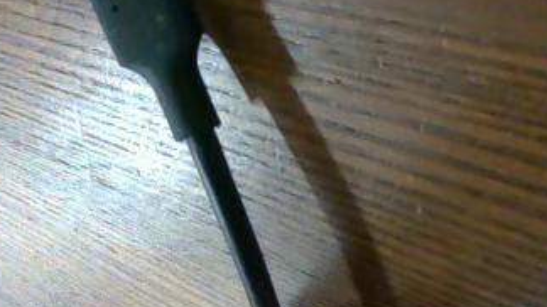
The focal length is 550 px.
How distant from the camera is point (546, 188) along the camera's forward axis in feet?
0.194

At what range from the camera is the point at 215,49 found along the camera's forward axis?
7.7cm

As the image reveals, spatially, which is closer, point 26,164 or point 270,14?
point 270,14

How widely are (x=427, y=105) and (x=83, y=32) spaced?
0.190 feet

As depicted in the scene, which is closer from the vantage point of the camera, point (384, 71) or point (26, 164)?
point (384, 71)

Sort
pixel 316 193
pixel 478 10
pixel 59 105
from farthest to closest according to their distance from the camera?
pixel 59 105, pixel 316 193, pixel 478 10

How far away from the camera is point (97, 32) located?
0.089 metres

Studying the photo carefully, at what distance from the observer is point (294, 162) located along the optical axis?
0.078 m

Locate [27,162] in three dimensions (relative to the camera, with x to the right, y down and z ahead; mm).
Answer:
(-53, 2, 120)

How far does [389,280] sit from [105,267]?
0.228ft

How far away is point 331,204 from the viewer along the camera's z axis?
0.077 m

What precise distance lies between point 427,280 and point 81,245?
0.264ft

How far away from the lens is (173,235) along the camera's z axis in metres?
0.102

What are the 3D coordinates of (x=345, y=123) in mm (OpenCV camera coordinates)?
(9, -4, 70)

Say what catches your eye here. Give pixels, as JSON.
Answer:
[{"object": "thin cord", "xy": [232, 223]}]

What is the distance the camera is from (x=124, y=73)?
0.090 m

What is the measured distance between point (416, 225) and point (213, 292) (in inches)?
1.84

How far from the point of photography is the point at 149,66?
2.81 inches
